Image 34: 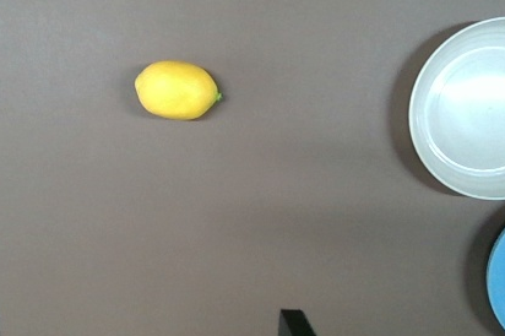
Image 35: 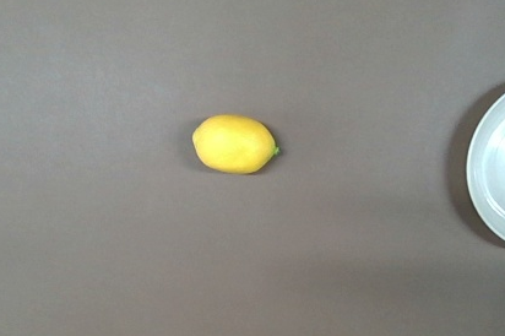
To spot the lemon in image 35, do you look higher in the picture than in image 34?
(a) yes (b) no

(b)

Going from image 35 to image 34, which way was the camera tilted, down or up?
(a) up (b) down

(b)

